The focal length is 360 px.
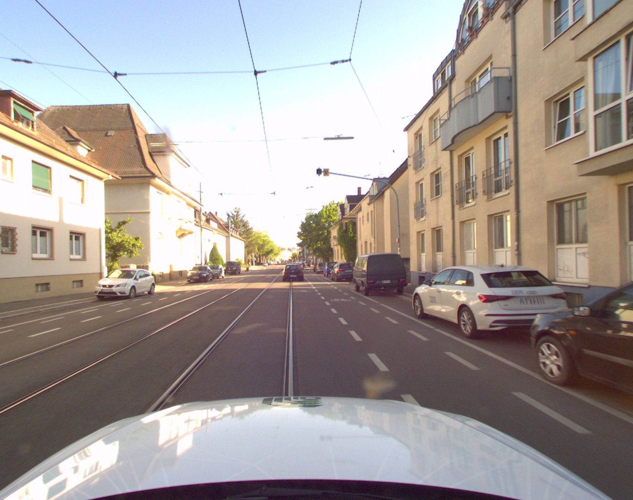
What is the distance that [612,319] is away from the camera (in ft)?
13.0

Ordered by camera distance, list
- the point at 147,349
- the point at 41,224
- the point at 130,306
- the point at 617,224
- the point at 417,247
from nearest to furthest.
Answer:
the point at 147,349 → the point at 617,224 → the point at 130,306 → the point at 41,224 → the point at 417,247

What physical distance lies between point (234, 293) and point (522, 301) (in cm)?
1378

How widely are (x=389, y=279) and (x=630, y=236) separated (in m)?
8.71

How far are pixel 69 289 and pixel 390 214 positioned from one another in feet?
70.9

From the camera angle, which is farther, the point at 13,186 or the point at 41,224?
the point at 41,224

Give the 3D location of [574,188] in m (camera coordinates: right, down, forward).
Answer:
(6.27, -1.47, 9.51)

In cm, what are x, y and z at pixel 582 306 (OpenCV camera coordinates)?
(286, 61, 417)

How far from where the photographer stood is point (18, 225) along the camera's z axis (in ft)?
46.0

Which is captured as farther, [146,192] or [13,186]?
[146,192]

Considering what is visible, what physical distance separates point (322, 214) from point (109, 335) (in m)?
58.0

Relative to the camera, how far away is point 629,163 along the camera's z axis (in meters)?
7.42

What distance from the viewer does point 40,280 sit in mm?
15304

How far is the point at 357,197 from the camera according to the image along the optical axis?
165ft

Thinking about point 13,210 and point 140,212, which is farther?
point 140,212

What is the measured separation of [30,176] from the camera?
14.8m

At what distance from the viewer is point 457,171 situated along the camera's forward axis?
622 inches

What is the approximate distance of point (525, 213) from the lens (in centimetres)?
1139

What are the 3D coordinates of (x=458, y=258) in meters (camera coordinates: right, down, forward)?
(5.86, 0.36, 15.67)

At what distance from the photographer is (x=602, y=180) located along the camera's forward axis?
870cm

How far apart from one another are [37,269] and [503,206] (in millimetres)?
18835

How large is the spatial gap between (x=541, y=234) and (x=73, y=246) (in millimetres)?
20528

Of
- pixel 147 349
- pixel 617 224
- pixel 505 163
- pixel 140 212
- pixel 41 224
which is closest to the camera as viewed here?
pixel 147 349
